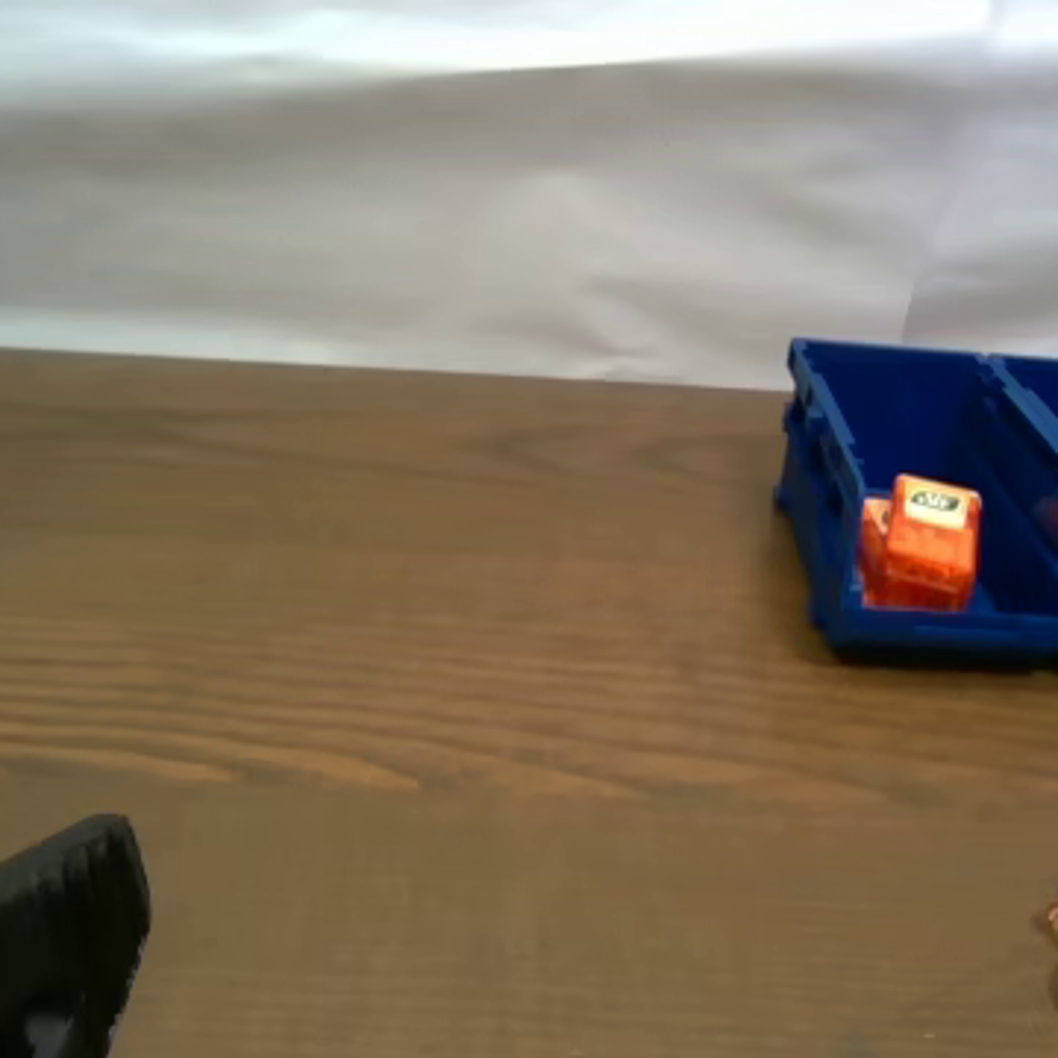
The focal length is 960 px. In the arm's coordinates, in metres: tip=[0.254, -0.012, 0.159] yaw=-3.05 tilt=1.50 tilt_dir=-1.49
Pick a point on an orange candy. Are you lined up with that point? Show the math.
Orange candy: at (921, 545)
Going straight down, the gripper lands: below the image
Gap right in the image ~ 0.132 m
Gap up in the image ~ 0.277 m
Image right, in the arm's axes = (cos(yaw), sin(yaw)) = (cos(-3.05), sin(-3.05)) = (-0.996, -0.091)
Image up, in the arm's axes = (-sin(yaw), cos(yaw)) = (0.091, -0.996)
Move = gap right * image right + gap up * image up = 0.132 * (-0.996, -0.091) + 0.277 * (0.091, -0.996) = (-0.106, -0.288) m
New position = tip + move = (0.254, -0.012) + (-0.106, -0.288) = (0.148, -0.300) m
Distance to move = sqrt((-0.106)**2 + (-0.288)**2) = 0.307 m
Lined up (within 0.02 m)? 0.307 >= 0.02, so no
